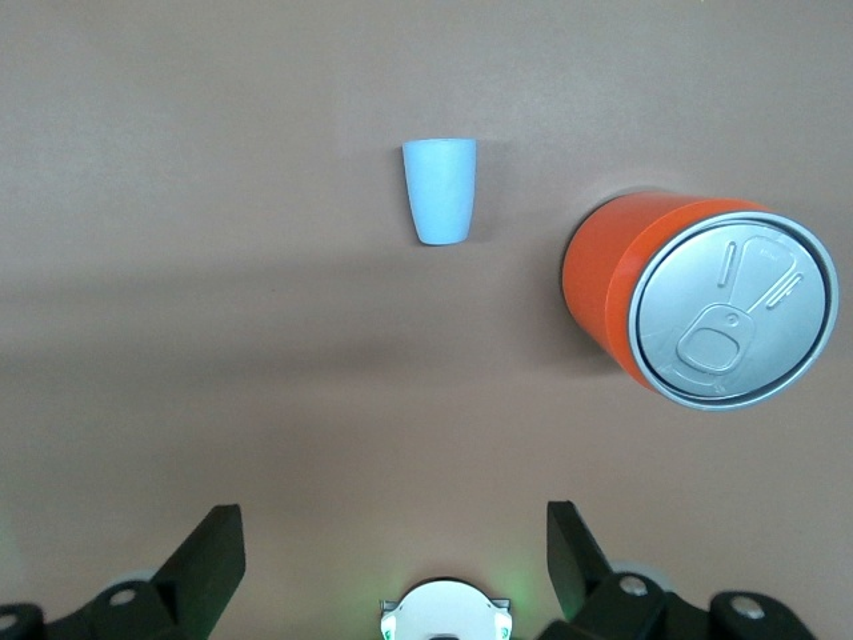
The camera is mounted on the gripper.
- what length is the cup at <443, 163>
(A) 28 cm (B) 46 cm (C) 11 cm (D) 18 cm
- C
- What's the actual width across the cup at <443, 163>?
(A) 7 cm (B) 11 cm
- A
